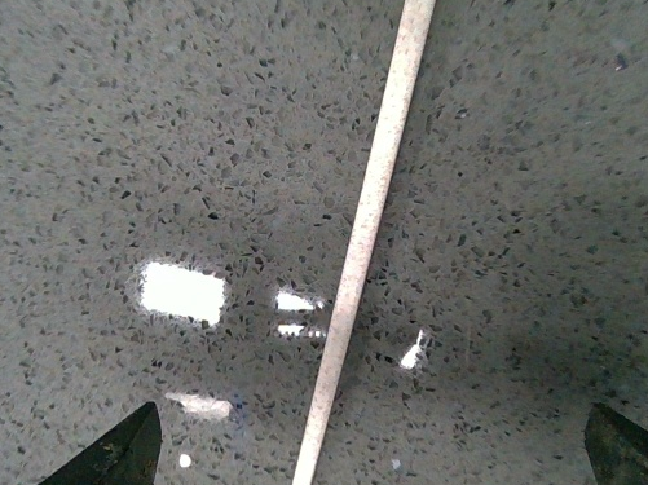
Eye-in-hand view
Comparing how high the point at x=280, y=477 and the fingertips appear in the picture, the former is lower.
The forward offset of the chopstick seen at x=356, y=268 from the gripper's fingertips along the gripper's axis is 0.049m.
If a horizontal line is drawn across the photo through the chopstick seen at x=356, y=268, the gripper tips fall below it.
